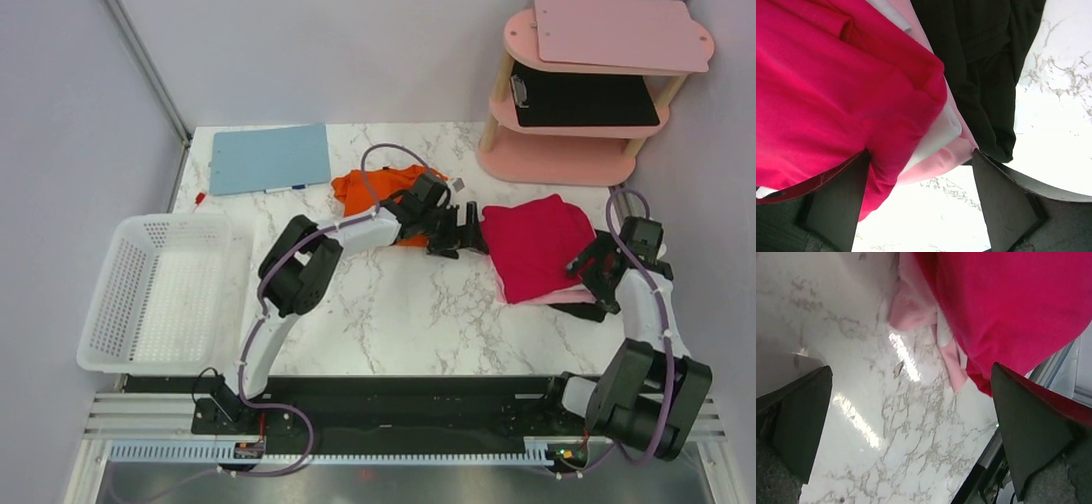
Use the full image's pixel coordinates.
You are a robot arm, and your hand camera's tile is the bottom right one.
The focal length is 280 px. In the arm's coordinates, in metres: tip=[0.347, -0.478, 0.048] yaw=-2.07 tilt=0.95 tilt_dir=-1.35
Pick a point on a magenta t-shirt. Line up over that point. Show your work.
Magenta t-shirt: at (1017, 257)
Spot straight below the gripper: (868, 356)
Offset right in the picture ≈ 0.060 m
Offset up in the picture ≈ 0.058 m
Picture right, in the arm's axes = (cos(yaw), sin(yaw)) = (cos(-2.07), sin(-2.07)) = (-0.479, -0.878)
Picture up, in the arm's axes = (-sin(yaw), cos(yaw)) = (0.878, -0.479)
Move = offset right × picture right + offset up × picture up = 0.060 × (-0.479, -0.878) + 0.058 × (0.878, -0.479) = (0.022, -0.080) m
New position = tip + move = (0.347, -0.478) + (0.022, -0.080) = (0.369, -0.558) m
Distance to move = √(0.022² + (-0.080)²) = 0.083 m
Lined up to begin with (within 0.02 m)? 0.083 ≥ 0.02, so no
